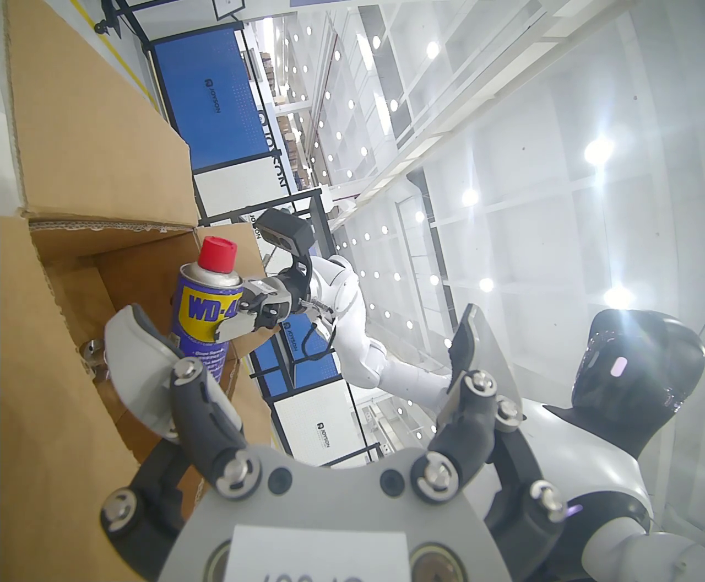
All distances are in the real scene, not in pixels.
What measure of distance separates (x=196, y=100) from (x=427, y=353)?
22.505 ft

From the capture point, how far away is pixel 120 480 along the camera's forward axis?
126 mm

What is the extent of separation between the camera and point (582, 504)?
1.013ft

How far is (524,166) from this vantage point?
412.4 centimetres

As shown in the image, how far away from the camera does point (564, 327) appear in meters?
4.225

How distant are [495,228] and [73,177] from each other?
5.699 meters

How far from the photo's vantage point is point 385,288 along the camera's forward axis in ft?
26.173

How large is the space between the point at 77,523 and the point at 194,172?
336.0 cm

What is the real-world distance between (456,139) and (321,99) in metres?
3.963

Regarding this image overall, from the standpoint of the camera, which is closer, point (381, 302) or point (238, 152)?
point (238, 152)

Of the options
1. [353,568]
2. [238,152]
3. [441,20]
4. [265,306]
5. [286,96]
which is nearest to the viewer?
[353,568]

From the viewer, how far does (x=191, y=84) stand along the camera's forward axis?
2.667 meters

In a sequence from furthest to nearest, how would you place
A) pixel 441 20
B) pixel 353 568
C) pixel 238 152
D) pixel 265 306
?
pixel 441 20, pixel 238 152, pixel 265 306, pixel 353 568

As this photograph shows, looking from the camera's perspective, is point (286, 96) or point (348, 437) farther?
point (286, 96)

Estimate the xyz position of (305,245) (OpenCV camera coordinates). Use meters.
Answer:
(-0.037, -0.058, 0.307)

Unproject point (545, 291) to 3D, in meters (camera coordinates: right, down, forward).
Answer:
(3.523, -0.068, 4.322)

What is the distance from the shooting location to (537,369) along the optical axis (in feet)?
15.664

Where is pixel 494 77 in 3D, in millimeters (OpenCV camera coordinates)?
(2296, -3185, 3615)

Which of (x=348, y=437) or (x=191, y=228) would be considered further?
(x=348, y=437)

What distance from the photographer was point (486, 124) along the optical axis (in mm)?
4437

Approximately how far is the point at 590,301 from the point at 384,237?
4.844 metres

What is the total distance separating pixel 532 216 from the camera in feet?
13.818

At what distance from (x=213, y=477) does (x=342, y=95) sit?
822.6 cm
